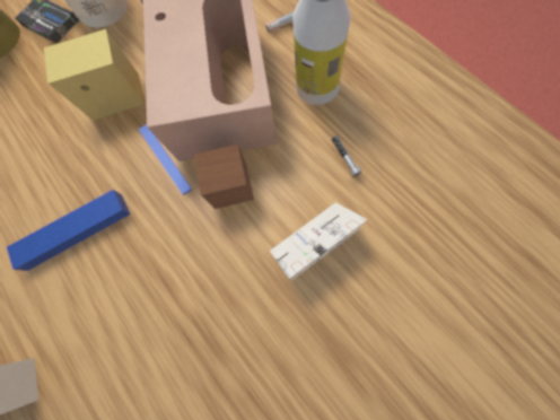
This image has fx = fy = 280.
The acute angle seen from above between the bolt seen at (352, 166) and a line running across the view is 64°.
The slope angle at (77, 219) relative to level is 0°.
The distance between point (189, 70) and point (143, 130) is 9.7 centimetres.
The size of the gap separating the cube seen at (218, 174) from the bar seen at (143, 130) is 2.0 centimetres.
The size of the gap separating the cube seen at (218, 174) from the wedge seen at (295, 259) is 5.3 centimetres.
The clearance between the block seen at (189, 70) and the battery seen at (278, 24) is 1.3 centimetres.
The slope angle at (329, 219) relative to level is 47°.
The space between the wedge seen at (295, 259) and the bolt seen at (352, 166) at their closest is 3.1 centimetres.
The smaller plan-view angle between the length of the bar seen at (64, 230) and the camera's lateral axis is 30°.
